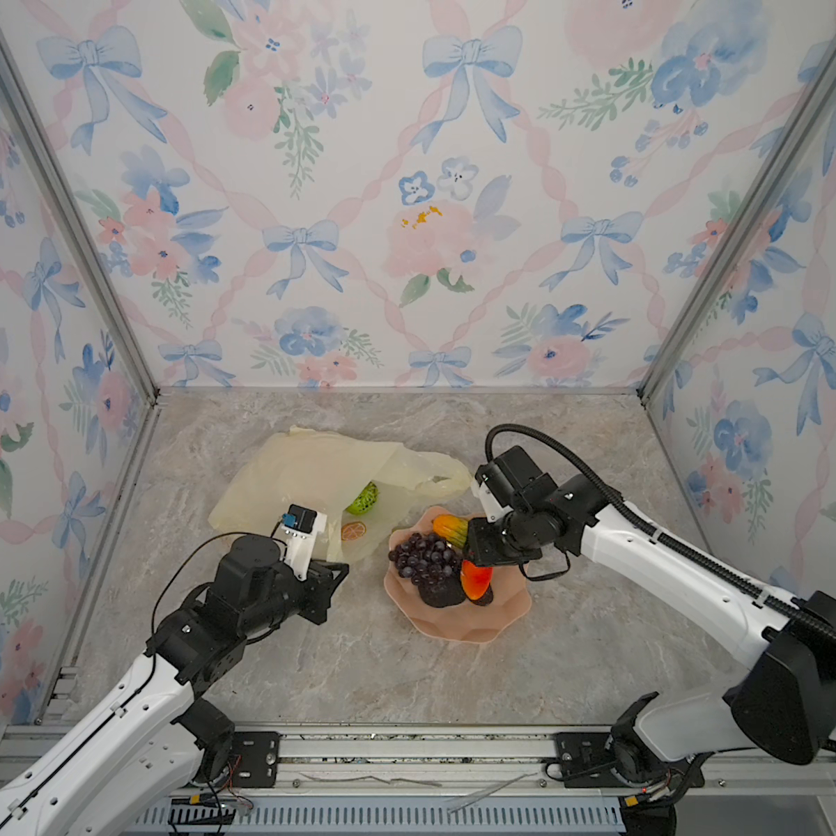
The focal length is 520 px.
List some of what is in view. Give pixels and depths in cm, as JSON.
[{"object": "aluminium base rail", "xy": [516, 779], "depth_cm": 74.4}]
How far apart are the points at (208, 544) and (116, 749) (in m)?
0.231
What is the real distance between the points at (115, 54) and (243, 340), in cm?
53.5
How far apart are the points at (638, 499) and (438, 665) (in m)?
0.543
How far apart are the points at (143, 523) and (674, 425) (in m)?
1.177
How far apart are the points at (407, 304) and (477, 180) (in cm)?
27.6
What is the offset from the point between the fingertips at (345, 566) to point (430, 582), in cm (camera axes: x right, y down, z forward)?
13.6, 4.9, 9.8
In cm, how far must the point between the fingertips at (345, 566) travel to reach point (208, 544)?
21.3
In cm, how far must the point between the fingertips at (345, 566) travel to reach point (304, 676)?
21.7
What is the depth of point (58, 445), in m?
0.912
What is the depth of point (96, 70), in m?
0.781
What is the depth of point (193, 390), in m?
1.264
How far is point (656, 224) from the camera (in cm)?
97.0
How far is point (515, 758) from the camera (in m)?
0.772
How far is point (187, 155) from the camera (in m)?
0.880
